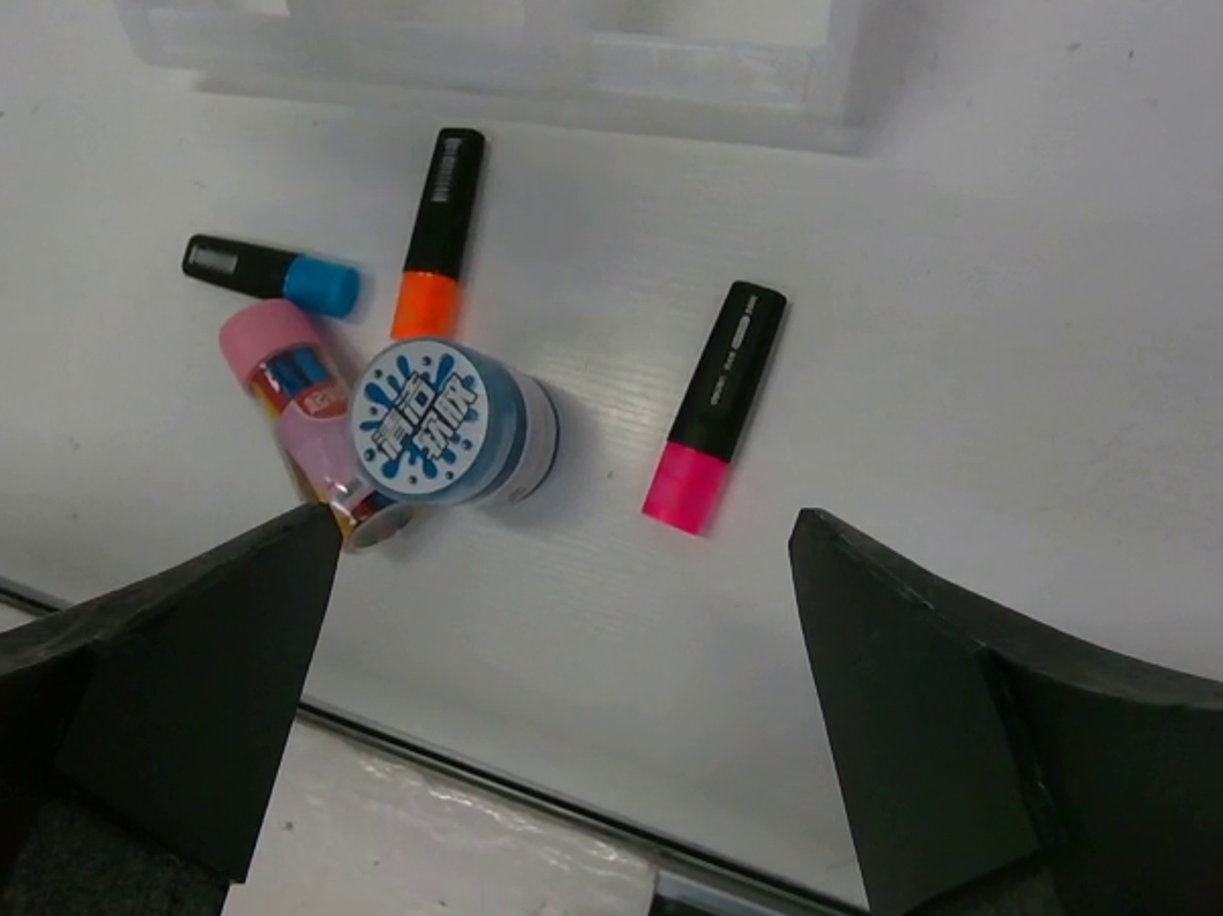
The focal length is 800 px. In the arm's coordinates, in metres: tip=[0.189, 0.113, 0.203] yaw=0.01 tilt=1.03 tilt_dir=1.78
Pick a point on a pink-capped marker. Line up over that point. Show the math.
Pink-capped marker: pixel (683, 498)
Spot straight below the gripper: (726, 526)
Offset right in the image ≈ -0.015 m
Offset up in the image ≈ 0.011 m
Image right, in the arm's axes = (cos(yaw), sin(yaw)) = (cos(0.01), sin(0.01)) = (1.000, 0.010)
Image up, in the arm's axes = (-sin(yaw), cos(yaw)) = (-0.010, 1.000)
Move = offset right × image right + offset up × image up = -0.015 × (1.000, 0.010) + 0.011 × (-0.010, 1.000) = (-0.015, 0.011) m
New position = tip + move = (0.189, 0.113) + (-0.015, 0.011) = (0.174, 0.124) m
Length of the move = √((-0.015)² + 0.011²) = 0.019 m
Lined up before moving (within 0.02 m)? 0.019 < 0.02, so yes
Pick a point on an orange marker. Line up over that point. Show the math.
Orange marker: pixel (435, 260)
Spot straight below the gripper: (726, 526)
Offset right in the image ≈ -0.128 m
Offset up in the image ≈ 0.120 m
Image right, in the arm's axes = (cos(yaw), sin(yaw)) = (cos(0.01), sin(0.01)) = (1.000, 0.010)
Image up, in the arm's axes = (-sin(yaw), cos(yaw)) = (-0.010, 1.000)
Move = offset right × image right + offset up × image up = -0.128 × (1.000, 0.010) + 0.120 × (-0.010, 1.000) = (-0.129, 0.119) m
New position = tip + move = (0.189, 0.113) + (-0.129, 0.119) = (0.060, 0.232) m
Length of the move = √((-0.129)² + 0.119²) = 0.176 m
Lined up before moving (within 0.02 m)? 0.176 ≥ 0.02, so no
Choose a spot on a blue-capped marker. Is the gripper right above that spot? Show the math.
Blue-capped marker: pixel (244, 267)
Spot straight below the gripper: (726, 526)
Offset right in the image ≈ -0.236 m
Offset up in the image ≈ 0.128 m
Image right, in the arm's axes = (cos(yaw), sin(yaw)) = (cos(0.01), sin(0.01)) = (1.000, 0.010)
Image up, in the arm's axes = (-sin(yaw), cos(yaw)) = (-0.010, 1.000)
Move = offset right × image right + offset up × image up = -0.236 × (1.000, 0.010) + 0.128 × (-0.010, 1.000) = (-0.237, 0.126) m
New position = tip + move = (0.189, 0.113) + (-0.237, 0.126) = (-0.048, 0.239) m
Length of the move = √((-0.237)² + 0.126²) = 0.268 m
Lined up (within 0.02 m)? 0.268 ≥ 0.02, so no
